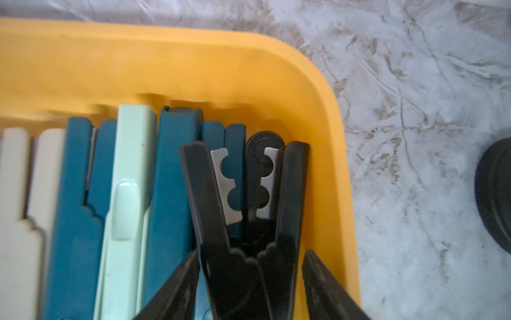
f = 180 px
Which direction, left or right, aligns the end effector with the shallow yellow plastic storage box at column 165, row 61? left
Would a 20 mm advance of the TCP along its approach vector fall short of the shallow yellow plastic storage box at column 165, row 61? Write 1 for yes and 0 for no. 1
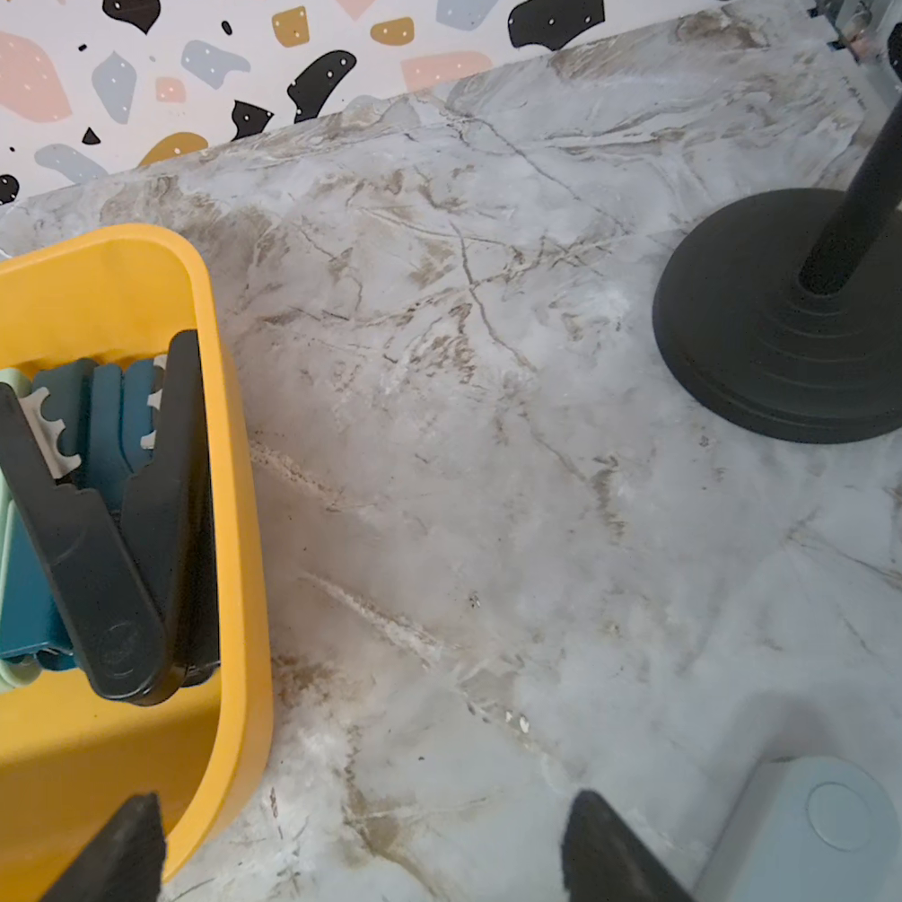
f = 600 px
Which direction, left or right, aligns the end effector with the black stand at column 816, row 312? right
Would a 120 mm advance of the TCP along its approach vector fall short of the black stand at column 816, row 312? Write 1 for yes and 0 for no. 1
